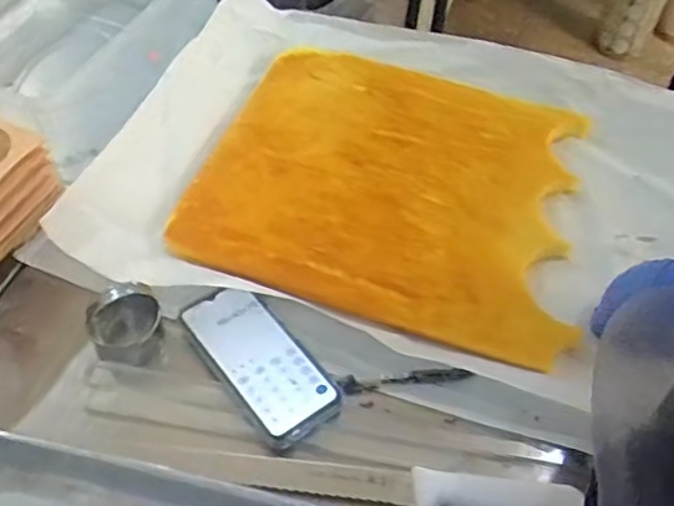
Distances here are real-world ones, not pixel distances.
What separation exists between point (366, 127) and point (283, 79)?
0.12m

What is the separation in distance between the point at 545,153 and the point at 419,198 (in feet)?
0.54

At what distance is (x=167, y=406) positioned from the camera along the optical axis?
0.62m

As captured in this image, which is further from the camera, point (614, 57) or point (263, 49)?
point (614, 57)

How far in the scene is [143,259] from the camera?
0.67m

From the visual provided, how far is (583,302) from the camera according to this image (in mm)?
685

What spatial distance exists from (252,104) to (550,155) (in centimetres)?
34.0

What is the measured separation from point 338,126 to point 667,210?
370mm

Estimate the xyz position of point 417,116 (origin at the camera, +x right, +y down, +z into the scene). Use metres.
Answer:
(0.093, -0.157, 0.820)

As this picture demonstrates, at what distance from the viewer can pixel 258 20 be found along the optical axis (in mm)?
920

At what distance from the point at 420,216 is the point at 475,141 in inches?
4.97

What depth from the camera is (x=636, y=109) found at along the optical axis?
83.0 centimetres

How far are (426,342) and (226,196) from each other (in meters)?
0.26

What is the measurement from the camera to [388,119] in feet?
2.67

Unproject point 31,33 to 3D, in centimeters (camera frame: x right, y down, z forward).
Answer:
(-38.9, -28.0, 90.6)

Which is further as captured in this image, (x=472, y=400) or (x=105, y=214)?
(x=105, y=214)

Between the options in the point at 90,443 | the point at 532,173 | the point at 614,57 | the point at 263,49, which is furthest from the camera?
the point at 614,57

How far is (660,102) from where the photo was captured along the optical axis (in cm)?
83.1

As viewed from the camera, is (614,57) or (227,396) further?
(614,57)

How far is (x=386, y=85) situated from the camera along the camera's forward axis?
2.795 feet

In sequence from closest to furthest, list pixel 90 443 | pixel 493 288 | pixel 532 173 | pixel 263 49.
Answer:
1. pixel 90 443
2. pixel 493 288
3. pixel 532 173
4. pixel 263 49

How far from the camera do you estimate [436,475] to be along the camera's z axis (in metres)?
0.57

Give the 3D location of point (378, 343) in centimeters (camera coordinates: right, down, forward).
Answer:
(3.7, 8.1, 63.9)
